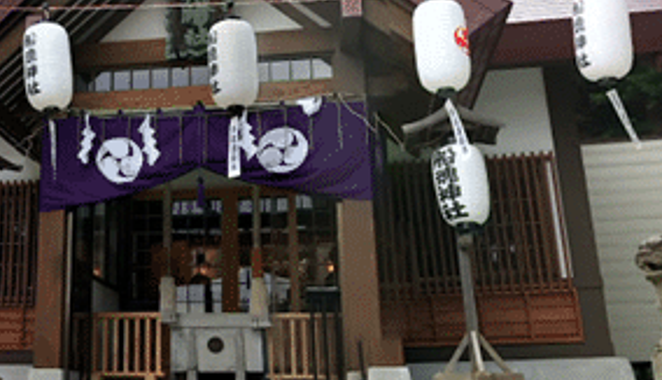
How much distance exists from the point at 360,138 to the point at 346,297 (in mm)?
1594

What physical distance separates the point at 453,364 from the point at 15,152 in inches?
252

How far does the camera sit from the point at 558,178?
31.0 ft

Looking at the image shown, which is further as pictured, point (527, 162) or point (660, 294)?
point (527, 162)

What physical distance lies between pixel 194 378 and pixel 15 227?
3257 mm

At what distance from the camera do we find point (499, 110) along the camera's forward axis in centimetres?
969

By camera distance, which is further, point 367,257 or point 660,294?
point 367,257

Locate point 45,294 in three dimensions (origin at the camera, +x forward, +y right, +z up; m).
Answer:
(8.56, -3.17, -1.14)

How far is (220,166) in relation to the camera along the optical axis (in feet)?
26.9

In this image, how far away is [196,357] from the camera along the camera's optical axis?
881 centimetres

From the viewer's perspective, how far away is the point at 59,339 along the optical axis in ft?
27.9

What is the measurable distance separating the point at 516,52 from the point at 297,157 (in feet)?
10.5

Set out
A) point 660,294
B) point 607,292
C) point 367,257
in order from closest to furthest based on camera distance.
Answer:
point 660,294 → point 367,257 → point 607,292

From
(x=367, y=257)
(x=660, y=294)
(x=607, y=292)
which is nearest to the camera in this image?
(x=660, y=294)

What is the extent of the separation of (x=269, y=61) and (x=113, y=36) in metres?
1.93

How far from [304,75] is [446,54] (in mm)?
2351

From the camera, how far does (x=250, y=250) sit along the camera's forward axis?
1028cm

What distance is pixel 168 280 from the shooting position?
8.78 meters

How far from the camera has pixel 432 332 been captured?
30.3 ft

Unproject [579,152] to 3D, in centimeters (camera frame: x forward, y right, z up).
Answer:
(956, 289, 48)

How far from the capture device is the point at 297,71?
29.7 feet

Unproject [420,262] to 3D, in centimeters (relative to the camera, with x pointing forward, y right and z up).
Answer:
(931, 99, -79)

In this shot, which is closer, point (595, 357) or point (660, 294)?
point (660, 294)
